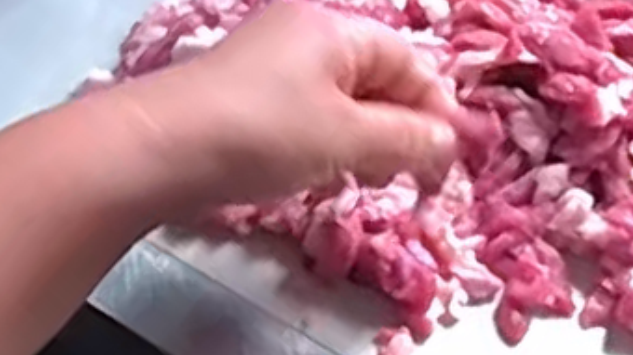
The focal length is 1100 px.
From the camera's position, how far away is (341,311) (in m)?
0.454

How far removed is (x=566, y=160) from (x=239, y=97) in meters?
0.183

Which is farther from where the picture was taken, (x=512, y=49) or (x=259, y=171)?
(x=512, y=49)

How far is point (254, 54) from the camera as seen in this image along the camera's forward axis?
0.355 m

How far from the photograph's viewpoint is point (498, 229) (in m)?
0.466

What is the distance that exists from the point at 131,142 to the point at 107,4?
0.845ft

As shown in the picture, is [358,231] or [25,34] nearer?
[358,231]

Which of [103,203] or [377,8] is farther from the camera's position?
[377,8]

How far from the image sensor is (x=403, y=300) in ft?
1.463

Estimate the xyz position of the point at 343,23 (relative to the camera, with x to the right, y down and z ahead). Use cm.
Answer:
(0.9, -5.4, 38.6)

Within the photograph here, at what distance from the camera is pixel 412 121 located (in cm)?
38.9

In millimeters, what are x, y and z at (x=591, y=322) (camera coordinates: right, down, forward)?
(112, 59, 459)

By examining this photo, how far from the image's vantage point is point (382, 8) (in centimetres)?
51.4

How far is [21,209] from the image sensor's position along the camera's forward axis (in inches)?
12.79

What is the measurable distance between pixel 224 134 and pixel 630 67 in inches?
8.67

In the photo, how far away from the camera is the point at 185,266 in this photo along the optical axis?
1.532 ft

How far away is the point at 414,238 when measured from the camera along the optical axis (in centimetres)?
45.5

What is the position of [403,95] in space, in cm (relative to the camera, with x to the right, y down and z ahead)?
(3.2, -3.0, 40.9)

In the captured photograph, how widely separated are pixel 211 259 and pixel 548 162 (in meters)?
0.149

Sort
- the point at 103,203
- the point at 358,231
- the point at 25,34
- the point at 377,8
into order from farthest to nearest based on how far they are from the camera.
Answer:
the point at 25,34 → the point at 377,8 → the point at 358,231 → the point at 103,203

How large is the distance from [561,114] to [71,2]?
0.842 feet

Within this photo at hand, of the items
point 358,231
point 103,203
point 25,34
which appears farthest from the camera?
point 25,34

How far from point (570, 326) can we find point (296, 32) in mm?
179
